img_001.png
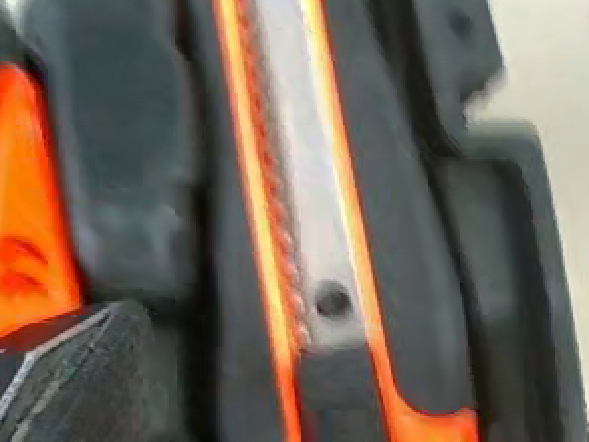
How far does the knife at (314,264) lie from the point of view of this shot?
4.5 inches.
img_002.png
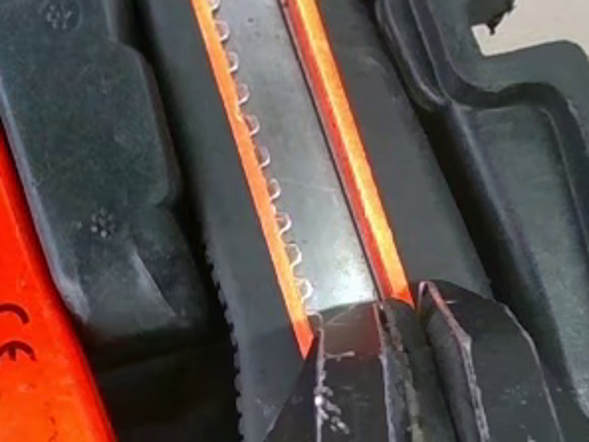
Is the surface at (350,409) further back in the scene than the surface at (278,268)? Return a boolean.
False
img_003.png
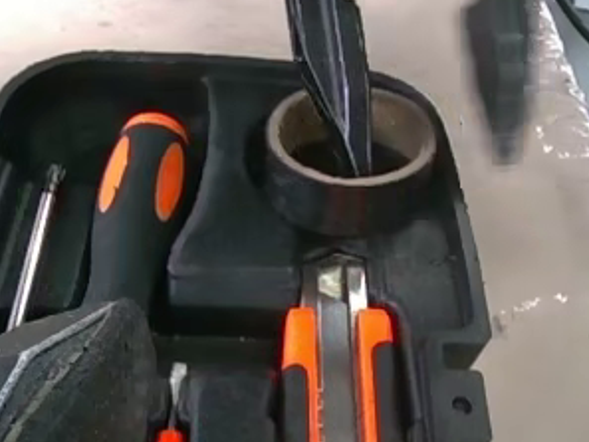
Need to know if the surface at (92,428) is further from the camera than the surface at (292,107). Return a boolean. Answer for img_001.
False
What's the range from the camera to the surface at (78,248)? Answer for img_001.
4.4 inches.
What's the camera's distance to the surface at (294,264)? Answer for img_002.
3.8 inches.
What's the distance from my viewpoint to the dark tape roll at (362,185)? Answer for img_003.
8.2 inches.
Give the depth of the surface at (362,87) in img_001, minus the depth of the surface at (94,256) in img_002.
1.1 inches.
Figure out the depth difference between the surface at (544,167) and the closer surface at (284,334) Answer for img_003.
2.6 inches.
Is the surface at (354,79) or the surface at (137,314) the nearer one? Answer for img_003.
The surface at (137,314).
